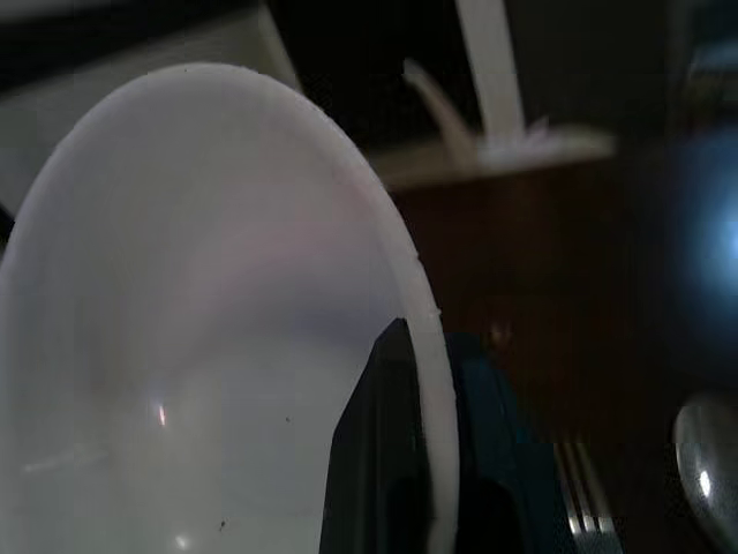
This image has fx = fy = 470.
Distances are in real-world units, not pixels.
What's the distance between the spot at [706, 428] and the spot at [405, 388]? Answer: roughly 0.211m
In this picture, how far from the camera is the spot at [45, 472]? Answer: roughly 0.140m
Tell me the distance from the viewpoint to the spot at [405, 388]. Answer: roughly 0.073m
Camera distance of the spot at [209, 461]? Answer: roughly 0.138m
How far off is the spot at [586, 466] from whoever took this picture? Answer: roughly 0.230m
Need depth of the spot at [706, 428] from the camera. Answer: roughly 0.212m
In this picture, how far from the camera is the spot at [108, 170]? Answer: roughly 0.120m
